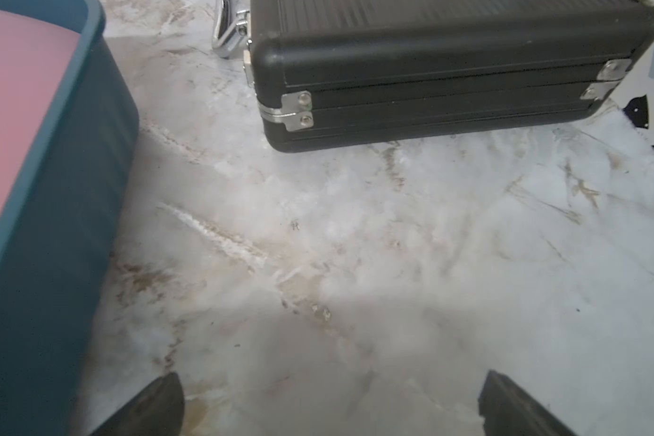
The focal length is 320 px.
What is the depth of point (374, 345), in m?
0.137
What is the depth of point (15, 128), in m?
0.131
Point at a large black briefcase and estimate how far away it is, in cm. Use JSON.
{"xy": [407, 33], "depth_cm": 14.5}
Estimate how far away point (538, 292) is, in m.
0.150
